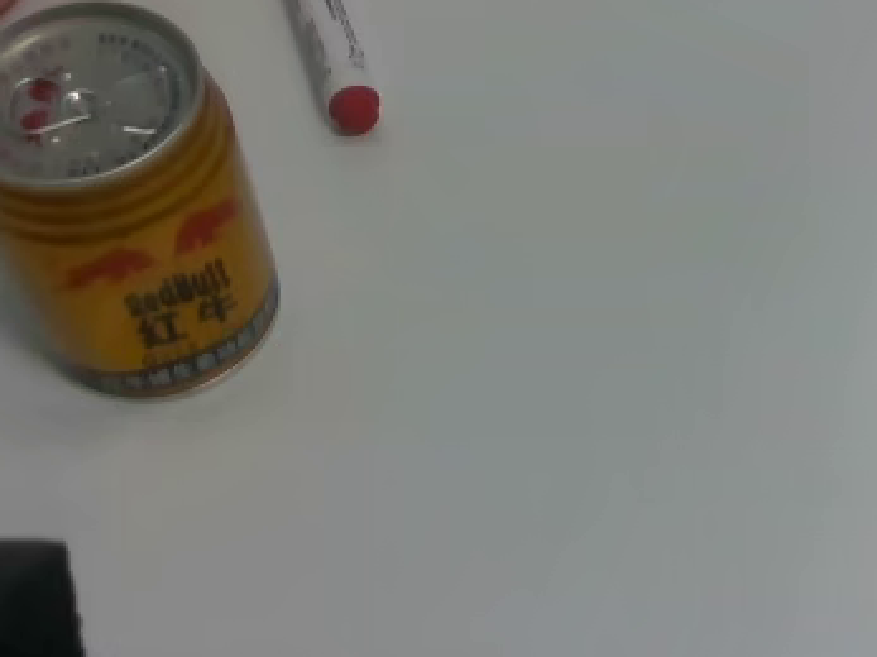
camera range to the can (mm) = 371
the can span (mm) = 106
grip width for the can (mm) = 62
